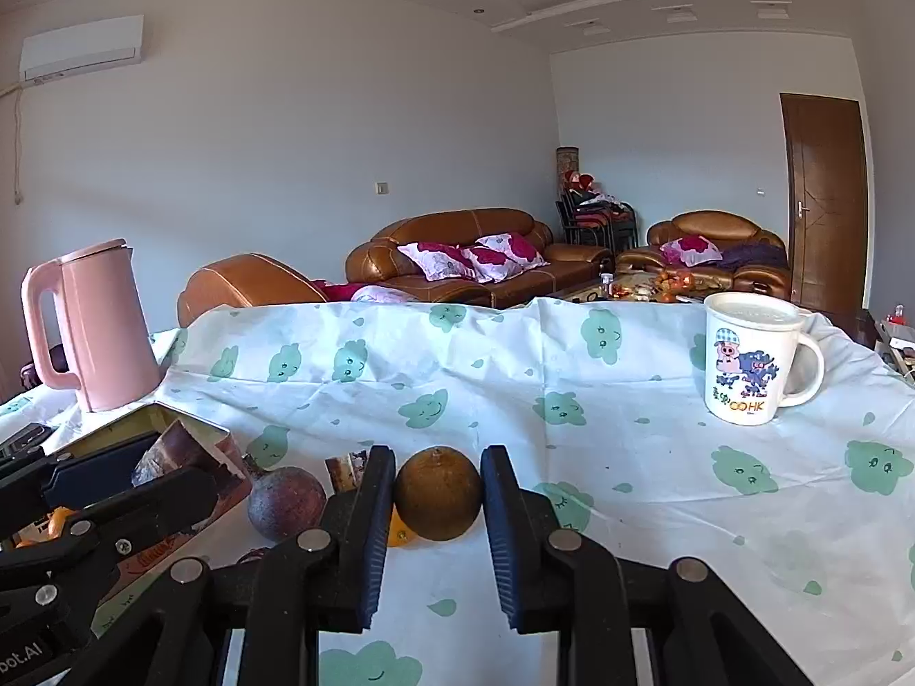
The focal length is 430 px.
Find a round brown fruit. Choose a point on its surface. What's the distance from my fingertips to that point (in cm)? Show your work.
Where the fingertips would meet: pixel (437, 466), depth ≈ 12.9 cm
Round brown fruit: pixel (436, 503), depth ≈ 10.8 cm
Ahead = object depth − fingertip depth = 10.8 − 12.9 = -2.1 cm
Right of the fingertips ≈ -0.1 cm
Down from the fingertips ≈ 0.5 cm
Straight-line distance = √(ahead² + right² + down²) = √((-2.1)² + (-0.1)² + 0.5²) = 2.2 cm
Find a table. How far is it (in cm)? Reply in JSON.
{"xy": [670, 494], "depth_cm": 23.3}
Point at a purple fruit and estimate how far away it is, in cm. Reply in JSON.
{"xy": [283, 503], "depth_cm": 21.5}
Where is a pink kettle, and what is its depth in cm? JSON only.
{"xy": [96, 322], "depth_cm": 41.9}
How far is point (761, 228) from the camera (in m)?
2.988
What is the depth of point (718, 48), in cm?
265.3
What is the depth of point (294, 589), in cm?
6.4
